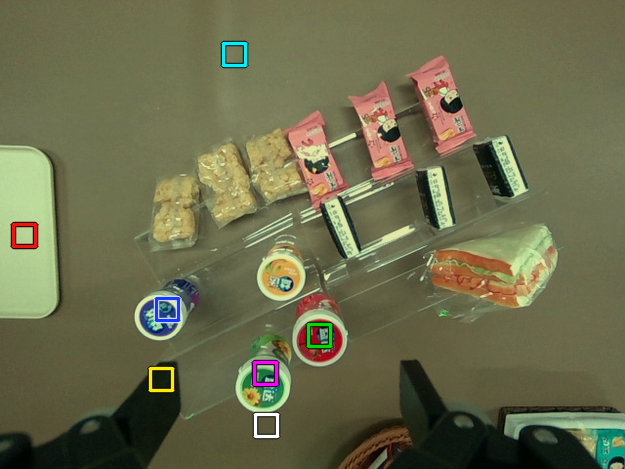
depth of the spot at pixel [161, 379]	12.4 centimetres
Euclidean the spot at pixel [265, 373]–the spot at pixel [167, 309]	14.0 centimetres
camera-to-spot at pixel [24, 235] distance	57.9 centimetres
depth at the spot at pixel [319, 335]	37.1 centimetres
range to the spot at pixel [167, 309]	42.6 centimetres
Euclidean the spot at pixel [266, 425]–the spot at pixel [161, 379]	57.3 centimetres
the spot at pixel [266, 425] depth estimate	62.7 centimetres
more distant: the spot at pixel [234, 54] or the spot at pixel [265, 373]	The spot at pixel [234, 54]
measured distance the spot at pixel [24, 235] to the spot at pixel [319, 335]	51.1 centimetres
